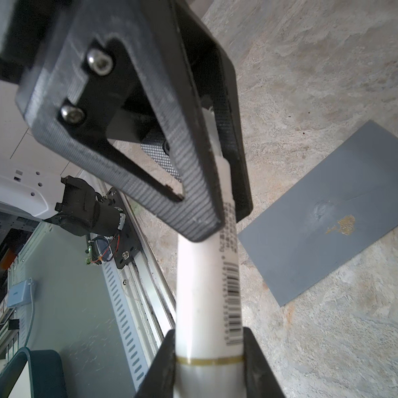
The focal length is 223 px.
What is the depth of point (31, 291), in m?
0.647
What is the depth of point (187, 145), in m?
0.073
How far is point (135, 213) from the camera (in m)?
0.502
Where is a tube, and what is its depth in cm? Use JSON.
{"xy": [206, 292], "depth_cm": 7.6}
